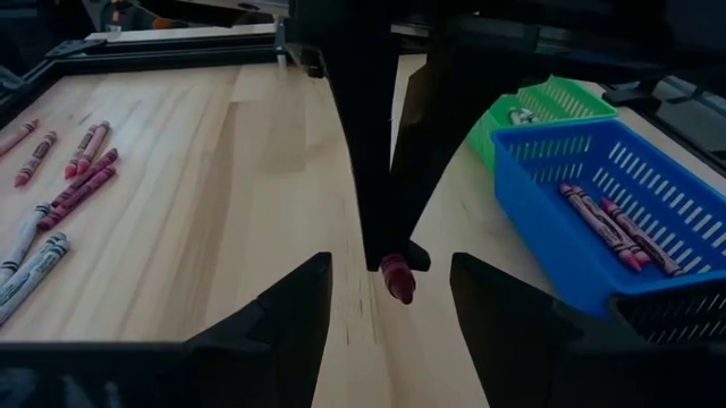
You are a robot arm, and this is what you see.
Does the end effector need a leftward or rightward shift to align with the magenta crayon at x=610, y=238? Right
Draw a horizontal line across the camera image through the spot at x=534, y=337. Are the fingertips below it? No
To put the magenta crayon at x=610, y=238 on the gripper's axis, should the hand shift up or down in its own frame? Down
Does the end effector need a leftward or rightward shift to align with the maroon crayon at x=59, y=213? Left
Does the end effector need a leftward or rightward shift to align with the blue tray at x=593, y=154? Right
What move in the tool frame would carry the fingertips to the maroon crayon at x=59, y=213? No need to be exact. Left: 26 cm, down: 5 cm, forward: 18 cm
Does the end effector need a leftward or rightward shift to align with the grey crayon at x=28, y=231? Left
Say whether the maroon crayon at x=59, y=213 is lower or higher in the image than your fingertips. Higher
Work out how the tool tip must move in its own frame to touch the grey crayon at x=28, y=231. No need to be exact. Left: 27 cm, down: 6 cm, forward: 16 cm
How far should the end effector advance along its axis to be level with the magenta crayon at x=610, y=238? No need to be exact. Approximately 15 cm
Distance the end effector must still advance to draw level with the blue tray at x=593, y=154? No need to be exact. Approximately 21 cm
